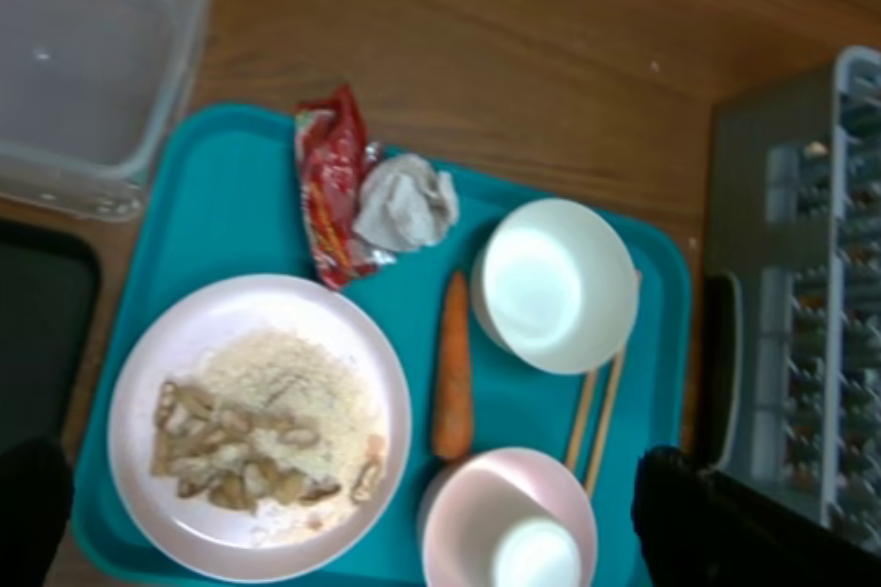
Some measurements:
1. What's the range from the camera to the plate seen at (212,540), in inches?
14.3 in
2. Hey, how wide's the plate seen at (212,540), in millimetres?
185 mm
